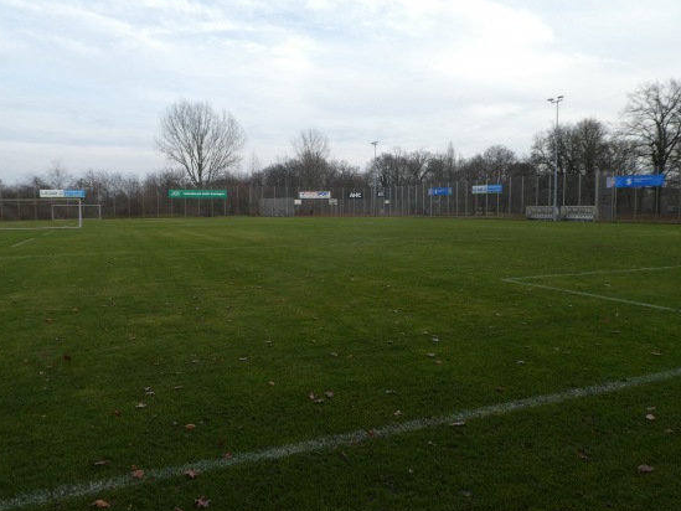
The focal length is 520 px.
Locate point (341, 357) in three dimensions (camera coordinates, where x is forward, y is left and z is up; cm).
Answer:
(551, -1, -108)

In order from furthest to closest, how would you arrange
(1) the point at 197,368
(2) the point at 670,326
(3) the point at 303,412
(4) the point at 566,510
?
(2) the point at 670,326
(1) the point at 197,368
(3) the point at 303,412
(4) the point at 566,510

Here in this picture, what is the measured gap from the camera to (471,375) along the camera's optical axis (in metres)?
4.95

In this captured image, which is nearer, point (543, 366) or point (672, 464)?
point (672, 464)

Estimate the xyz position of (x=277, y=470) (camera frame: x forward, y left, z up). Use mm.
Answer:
(3230, 391, -1325)

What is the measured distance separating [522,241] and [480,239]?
1.71 m

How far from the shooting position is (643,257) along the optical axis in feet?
49.5

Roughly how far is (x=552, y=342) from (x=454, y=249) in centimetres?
1184

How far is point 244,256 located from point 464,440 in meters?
13.0

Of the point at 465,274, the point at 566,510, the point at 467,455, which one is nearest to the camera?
the point at 566,510

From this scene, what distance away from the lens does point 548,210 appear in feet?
158

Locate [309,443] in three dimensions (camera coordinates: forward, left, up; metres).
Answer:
(3.59, 0.21, -1.29)

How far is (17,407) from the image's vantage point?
13.8ft

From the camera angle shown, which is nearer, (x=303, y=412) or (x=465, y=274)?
(x=303, y=412)

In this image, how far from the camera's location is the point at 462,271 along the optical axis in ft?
40.1

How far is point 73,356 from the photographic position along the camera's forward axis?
18.4 ft

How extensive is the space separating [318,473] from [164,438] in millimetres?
1186

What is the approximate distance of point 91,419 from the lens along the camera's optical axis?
13.0 feet

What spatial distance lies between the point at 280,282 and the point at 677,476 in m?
8.21

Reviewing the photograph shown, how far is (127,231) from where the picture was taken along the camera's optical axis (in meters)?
31.3

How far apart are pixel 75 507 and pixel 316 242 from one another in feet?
60.4

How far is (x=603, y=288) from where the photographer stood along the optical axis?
32.2 ft
